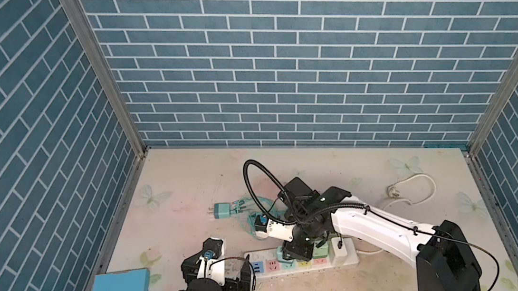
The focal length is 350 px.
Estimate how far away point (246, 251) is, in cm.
96.5
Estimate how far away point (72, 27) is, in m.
0.904
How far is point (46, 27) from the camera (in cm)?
80.6
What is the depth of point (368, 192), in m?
1.119
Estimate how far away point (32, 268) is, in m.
0.761
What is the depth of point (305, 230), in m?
0.760
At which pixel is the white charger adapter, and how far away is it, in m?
(341, 255), 0.884 m
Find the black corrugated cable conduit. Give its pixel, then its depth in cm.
(249, 161), 74.6 cm
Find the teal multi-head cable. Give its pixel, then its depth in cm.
(256, 204), 78.1 cm
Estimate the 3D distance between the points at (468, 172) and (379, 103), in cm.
39.1
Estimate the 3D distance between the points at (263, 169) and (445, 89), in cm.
70.6
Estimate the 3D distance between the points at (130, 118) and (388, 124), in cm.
87.1
